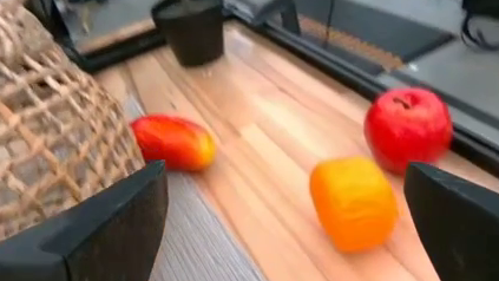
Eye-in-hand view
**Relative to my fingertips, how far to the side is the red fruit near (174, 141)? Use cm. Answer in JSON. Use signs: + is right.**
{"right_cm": -9.9}

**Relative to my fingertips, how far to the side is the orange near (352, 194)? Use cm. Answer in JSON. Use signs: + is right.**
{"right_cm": 6.1}

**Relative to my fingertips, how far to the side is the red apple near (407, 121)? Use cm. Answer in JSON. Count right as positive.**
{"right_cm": 12.4}

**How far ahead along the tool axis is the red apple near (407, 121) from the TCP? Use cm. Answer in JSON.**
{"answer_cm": 21.8}

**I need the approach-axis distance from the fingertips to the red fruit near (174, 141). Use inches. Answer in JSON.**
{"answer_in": 10.7}

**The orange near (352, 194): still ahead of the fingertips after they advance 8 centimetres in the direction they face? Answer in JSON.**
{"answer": true}

